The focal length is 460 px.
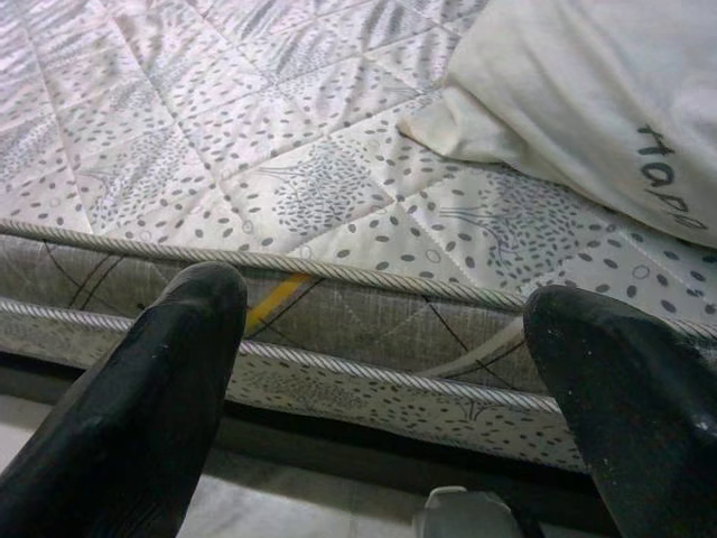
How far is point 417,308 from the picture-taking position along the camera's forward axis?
287mm

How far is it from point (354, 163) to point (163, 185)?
6.20 inches

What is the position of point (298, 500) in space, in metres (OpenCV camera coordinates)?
(-0.084, 0.312, 0.607)

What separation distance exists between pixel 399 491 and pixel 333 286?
42.1 centimetres

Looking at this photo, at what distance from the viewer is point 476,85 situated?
31.7 centimetres

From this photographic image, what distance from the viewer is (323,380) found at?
0.37 meters

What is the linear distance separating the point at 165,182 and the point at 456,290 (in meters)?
0.25

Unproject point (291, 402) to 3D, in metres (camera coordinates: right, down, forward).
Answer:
(-0.066, 0.127, 0.428)

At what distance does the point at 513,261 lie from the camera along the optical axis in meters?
0.29

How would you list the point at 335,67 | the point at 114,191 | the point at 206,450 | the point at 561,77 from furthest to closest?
the point at 335,67, the point at 114,191, the point at 561,77, the point at 206,450

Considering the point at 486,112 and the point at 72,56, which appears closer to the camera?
the point at 486,112

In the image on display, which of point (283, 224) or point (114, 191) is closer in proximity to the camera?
point (283, 224)

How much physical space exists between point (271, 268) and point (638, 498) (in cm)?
26.5

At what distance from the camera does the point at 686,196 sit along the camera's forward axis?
23.6cm

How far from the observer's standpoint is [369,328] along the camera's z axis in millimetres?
302

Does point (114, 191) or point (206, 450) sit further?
point (114, 191)

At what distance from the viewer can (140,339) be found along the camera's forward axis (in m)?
0.07

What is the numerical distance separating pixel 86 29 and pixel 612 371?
2.333ft

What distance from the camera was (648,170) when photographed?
0.24 metres

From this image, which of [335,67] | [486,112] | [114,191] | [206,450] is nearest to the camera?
[206,450]

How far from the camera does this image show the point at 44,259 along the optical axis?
0.35 m

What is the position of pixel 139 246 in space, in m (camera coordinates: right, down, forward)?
(-0.163, -0.016, 0.331)

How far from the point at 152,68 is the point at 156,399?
52.9 centimetres
